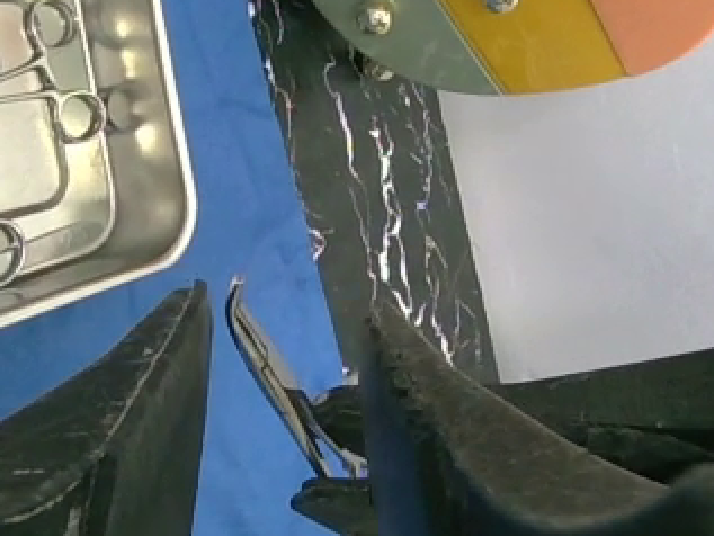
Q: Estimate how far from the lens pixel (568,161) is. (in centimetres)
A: 74.5 cm
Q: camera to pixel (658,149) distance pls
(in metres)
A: 0.711 m
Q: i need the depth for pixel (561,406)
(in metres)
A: 0.175 m
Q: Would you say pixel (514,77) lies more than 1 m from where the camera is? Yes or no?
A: no
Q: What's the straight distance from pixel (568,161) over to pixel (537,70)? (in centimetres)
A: 21.4 cm
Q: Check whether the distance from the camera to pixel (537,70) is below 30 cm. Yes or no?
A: no
